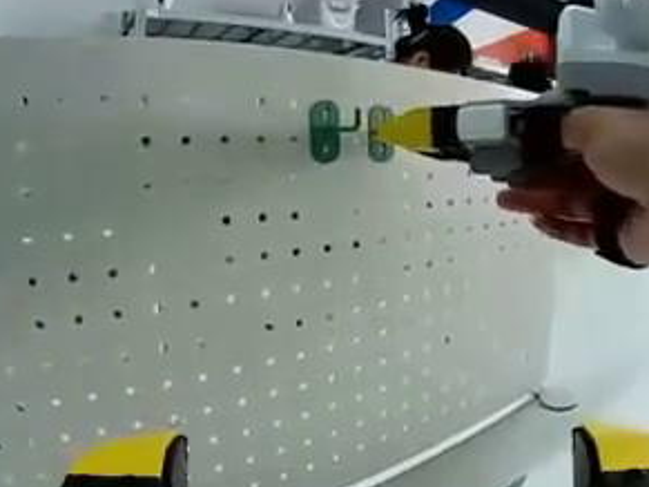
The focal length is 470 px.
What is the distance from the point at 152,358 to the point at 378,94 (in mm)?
252

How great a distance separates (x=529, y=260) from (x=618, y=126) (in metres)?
0.31

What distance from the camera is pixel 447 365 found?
1.429 ft

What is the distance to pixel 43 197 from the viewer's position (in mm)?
238

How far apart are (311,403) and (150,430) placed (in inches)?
5.01

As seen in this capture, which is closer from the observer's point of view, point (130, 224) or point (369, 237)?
point (130, 224)

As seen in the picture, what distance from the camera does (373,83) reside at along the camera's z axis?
34.9 cm

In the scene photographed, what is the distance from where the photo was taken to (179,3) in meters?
2.52

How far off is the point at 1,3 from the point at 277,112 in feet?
9.09

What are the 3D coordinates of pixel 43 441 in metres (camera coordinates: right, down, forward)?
(-0.185, 0.129, 0.248)

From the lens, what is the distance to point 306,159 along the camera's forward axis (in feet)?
1.07

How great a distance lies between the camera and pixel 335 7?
105.45 inches

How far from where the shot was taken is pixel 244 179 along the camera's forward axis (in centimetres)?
30.4

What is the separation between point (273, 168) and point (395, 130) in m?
0.09

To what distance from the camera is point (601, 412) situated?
1.539ft

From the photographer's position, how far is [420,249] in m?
0.40

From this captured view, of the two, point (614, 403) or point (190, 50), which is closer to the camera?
point (190, 50)

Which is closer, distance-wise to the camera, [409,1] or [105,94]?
[105,94]

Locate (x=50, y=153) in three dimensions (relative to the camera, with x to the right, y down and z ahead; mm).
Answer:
(-160, -49, 237)

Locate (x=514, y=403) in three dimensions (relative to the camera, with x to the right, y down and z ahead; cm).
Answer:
(22.4, 19.6, 51.4)

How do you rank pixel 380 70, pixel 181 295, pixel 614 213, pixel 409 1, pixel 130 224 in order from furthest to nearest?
1. pixel 409 1
2. pixel 380 70
3. pixel 181 295
4. pixel 130 224
5. pixel 614 213

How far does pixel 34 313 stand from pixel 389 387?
28.9cm

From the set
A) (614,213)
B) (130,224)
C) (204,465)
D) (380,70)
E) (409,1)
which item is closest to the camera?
(614,213)
